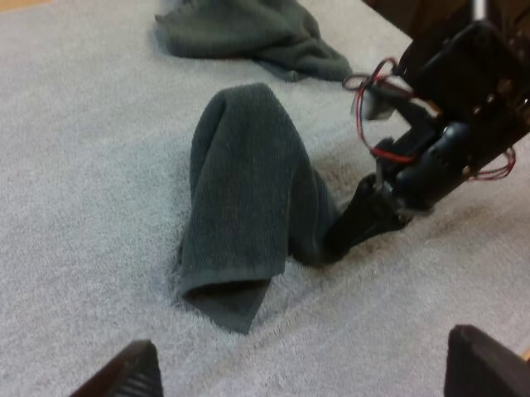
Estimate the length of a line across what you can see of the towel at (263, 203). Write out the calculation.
Physical span: about 18.8 cm
Opposite edges: (249, 330), (275, 96)
Span in the image = sqrt((275 - 249)^2 + (330 - 96)^2) = 235 px
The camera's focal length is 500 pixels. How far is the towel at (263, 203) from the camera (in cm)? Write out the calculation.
Distance from the camera = focal length * physical span / span in the image = 500 * 18.8 / 235 = 40.0 cm
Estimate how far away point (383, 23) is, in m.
0.74
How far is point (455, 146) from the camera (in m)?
0.33
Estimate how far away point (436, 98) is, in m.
0.32
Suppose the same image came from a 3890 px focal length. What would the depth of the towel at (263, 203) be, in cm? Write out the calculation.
Distance from the camera = focal length * physical span / span in the image = 3890 * 18.8 / 235 = 311.2 cm
